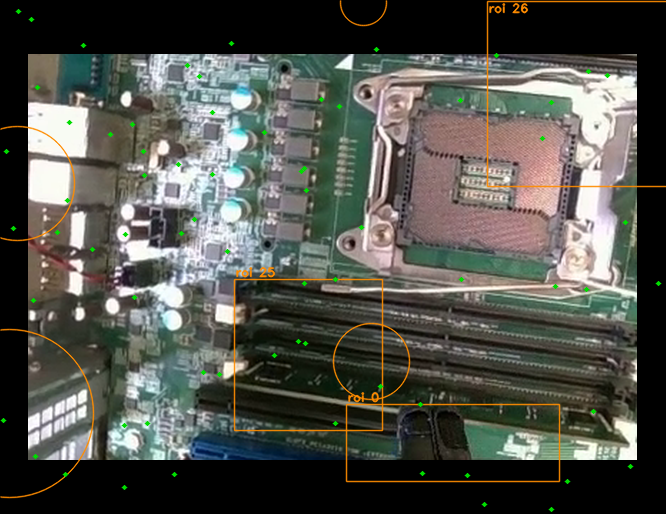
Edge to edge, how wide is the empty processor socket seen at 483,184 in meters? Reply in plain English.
Around 0.056 metres across.
